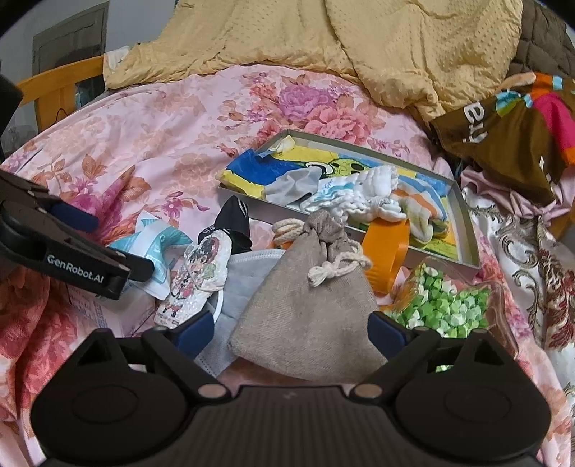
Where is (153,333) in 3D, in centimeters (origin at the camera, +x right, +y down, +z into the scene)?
(-4.8, 2.9, 8.1)

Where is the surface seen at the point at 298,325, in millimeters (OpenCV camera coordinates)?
(5, 49, 167)

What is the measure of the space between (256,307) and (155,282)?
4.11 inches

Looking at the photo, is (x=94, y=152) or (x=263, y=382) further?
(x=94, y=152)

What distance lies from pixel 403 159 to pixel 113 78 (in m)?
0.744

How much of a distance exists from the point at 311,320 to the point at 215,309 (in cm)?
7.1

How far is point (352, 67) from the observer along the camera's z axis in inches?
22.08

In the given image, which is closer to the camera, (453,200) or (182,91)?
(453,200)

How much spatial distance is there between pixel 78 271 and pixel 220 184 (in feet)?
0.827

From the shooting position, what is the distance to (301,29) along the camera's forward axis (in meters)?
0.574

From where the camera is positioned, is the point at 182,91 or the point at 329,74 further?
the point at 329,74

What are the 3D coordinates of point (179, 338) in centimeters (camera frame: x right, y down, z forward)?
(-4.4, 3.5, 9.5)

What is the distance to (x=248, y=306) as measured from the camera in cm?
16.0

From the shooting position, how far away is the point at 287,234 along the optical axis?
237 mm

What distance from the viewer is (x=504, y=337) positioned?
7.44 inches

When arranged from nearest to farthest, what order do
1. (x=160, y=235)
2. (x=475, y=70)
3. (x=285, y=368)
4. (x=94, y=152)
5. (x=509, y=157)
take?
(x=285, y=368) < (x=160, y=235) < (x=94, y=152) < (x=509, y=157) < (x=475, y=70)

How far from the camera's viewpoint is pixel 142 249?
0.203 metres

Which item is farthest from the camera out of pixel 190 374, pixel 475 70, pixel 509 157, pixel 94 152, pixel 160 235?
pixel 475 70

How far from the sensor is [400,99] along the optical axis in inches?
20.18

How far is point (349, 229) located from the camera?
29.9cm

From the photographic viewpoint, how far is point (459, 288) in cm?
23.0

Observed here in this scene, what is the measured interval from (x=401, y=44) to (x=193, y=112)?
2.193 feet
